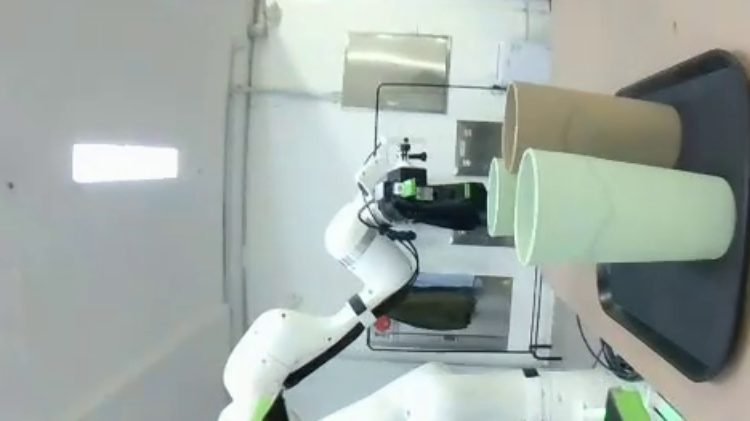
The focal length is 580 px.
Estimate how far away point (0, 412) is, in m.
1.65
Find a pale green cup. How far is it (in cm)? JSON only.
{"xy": [584, 208], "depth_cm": 38.3}
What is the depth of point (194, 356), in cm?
359.2
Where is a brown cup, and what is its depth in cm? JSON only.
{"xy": [548, 117], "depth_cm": 48.0}
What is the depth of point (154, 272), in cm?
303.9
